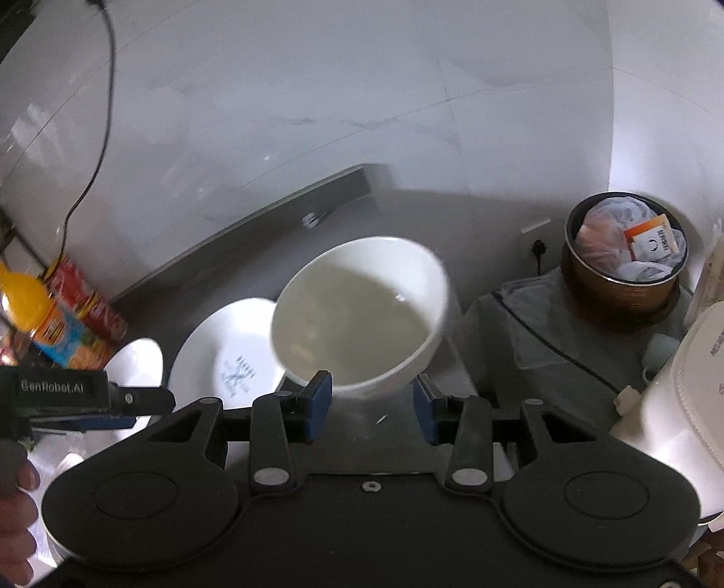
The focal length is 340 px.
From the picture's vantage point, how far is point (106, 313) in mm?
468

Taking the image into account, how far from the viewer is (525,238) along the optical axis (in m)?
0.675

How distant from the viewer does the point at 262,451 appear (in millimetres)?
64

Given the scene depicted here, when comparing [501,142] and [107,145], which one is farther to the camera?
[501,142]

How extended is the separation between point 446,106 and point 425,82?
53mm

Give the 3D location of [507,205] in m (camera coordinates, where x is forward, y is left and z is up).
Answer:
(0.603, -0.267, 0.183)

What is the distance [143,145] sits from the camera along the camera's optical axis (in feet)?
1.180

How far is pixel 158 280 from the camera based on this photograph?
1.643 ft

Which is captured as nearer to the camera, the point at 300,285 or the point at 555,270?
the point at 300,285

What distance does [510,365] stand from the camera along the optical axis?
0.528 m

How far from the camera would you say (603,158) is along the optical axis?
0.566 m

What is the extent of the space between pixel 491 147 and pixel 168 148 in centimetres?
50.9

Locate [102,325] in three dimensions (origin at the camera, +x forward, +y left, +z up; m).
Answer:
(0.456, 0.477, -0.047)

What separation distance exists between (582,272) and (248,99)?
0.549 m

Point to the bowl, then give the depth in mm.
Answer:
[357,311], 331 mm

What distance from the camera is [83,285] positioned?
43.0 cm

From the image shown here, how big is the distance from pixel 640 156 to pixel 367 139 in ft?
1.833

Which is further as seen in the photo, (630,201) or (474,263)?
(474,263)
